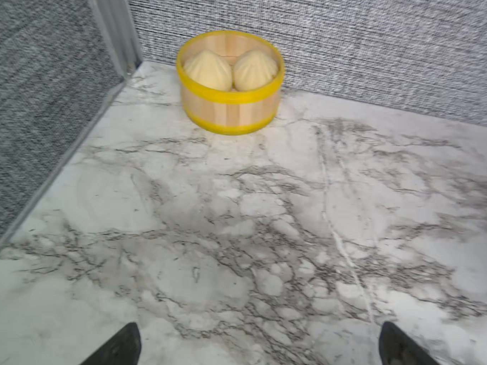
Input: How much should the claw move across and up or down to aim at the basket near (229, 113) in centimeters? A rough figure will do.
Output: left 3; up 4
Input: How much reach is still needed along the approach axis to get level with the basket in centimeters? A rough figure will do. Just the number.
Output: 28
